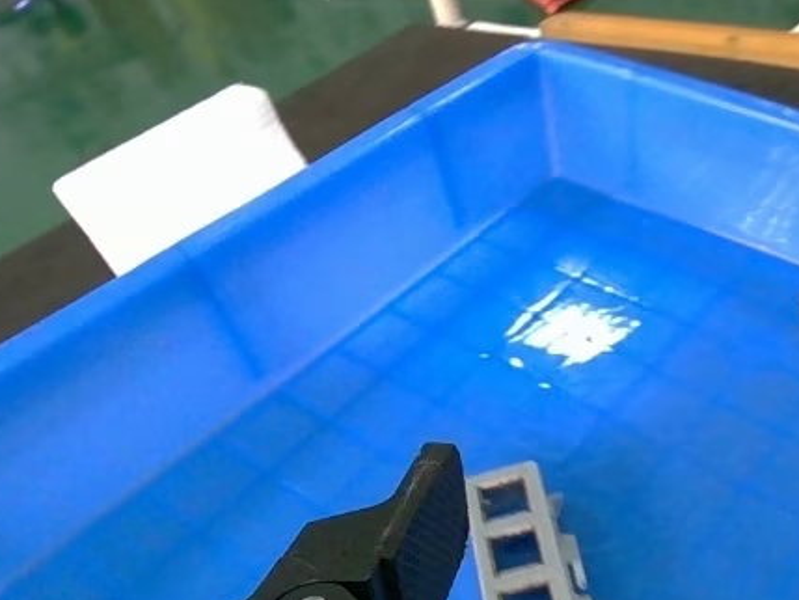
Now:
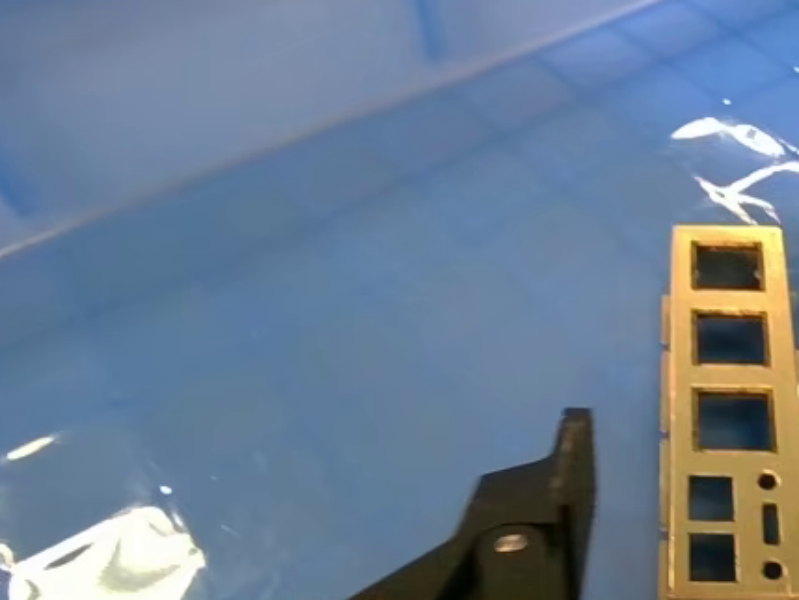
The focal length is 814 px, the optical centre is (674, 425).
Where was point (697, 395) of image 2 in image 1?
[501, 597]
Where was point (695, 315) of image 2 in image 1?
[490, 541]
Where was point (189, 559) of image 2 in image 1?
out of view
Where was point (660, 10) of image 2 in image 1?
[423, 287]
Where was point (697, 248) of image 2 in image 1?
[482, 492]
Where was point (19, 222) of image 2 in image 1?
out of view
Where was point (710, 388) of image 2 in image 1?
[509, 590]
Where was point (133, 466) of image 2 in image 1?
out of view
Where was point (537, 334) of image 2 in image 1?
hidden
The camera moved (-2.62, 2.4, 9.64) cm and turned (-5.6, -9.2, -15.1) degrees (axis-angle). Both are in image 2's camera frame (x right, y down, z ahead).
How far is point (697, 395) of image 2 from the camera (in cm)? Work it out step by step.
Same point in image 1: (501, 597)
Lens distortion: small
Without the rotation = (501, 597) rotated by (5.6, 9.2, 15.1) degrees = (607, 481)
Disparity in x = 607 - 697 = -90 px
Pixels from centre = 607 - 674 = -67 px
Depth = (focal length * move right - pixels from centre * move ahead) / disparity = (814 * (-2.62) - (-67) * 9.64) / (-90) = (-2132.68 - (-645.88)) / (-90) = -1486.8 / (-90) = 16.5 cm
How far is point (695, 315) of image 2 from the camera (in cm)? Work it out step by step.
Same point in image 1: (490, 541)
Lens distortion: small
Without the rotation = (490, 541) rotated by (5.6, 9.2, 15.1) degrees = (610, 426)
Disparity in y = 426 - 315 = 111 px
Pixels from centre = 426 - 425 = 1 px
Depth = (focal length * move down - pixels from centre * move ahead) / disparity = (814 * 2.4 - 1 * 9.64) / 111 = (1953.6 - 9.64) / 111 = 1943.96 / 111 = 17.5 cm
